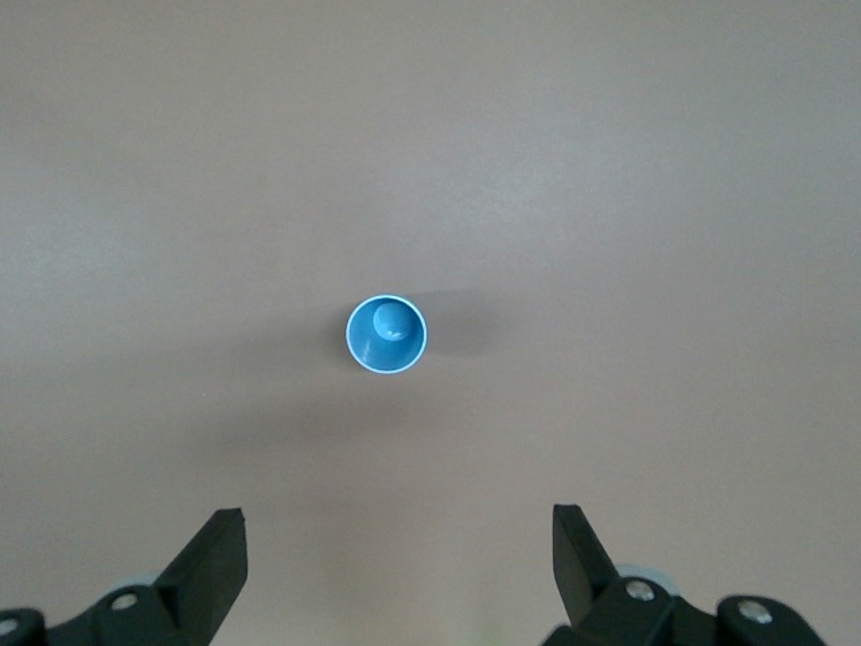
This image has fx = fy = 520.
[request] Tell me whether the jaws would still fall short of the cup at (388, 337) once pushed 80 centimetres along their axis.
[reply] No
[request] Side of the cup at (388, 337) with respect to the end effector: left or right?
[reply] Left
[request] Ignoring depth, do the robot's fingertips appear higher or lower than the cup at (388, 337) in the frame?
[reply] Lower
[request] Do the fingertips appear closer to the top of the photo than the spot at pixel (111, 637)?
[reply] Yes
